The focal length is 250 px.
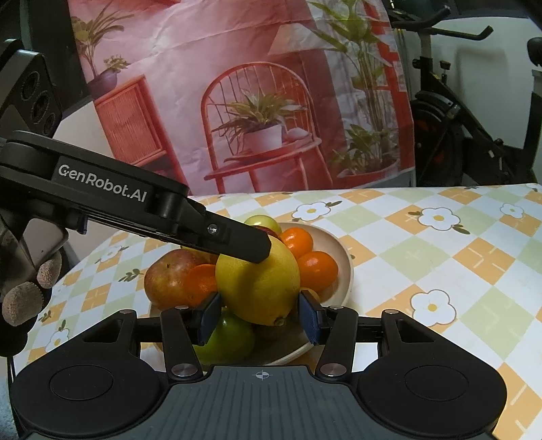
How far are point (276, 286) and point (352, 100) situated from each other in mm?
998

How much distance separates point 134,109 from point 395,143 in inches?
42.22

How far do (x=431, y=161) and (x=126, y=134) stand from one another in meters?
1.339

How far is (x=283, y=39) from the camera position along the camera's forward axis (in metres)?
0.701

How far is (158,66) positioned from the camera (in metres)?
0.657

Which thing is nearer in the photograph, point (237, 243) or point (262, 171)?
point (237, 243)

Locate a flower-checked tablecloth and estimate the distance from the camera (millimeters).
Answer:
[440, 257], 200 millimeters

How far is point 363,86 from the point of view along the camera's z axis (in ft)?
2.751

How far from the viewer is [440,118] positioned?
823 millimetres

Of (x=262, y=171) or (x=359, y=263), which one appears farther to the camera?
(x=262, y=171)

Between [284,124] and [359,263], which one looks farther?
[284,124]

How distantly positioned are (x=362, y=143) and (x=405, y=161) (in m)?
0.277

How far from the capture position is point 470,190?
0.281m

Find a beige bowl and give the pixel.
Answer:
(342, 261)

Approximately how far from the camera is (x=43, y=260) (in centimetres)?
9.3

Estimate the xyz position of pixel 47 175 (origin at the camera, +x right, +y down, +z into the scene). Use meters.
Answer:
(-0.075, -0.022, 0.064)

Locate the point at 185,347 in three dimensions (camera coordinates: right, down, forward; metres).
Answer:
(-0.022, 0.033, 0.067)

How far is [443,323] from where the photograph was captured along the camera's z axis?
14.5 centimetres

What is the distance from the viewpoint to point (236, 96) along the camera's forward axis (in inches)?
30.43
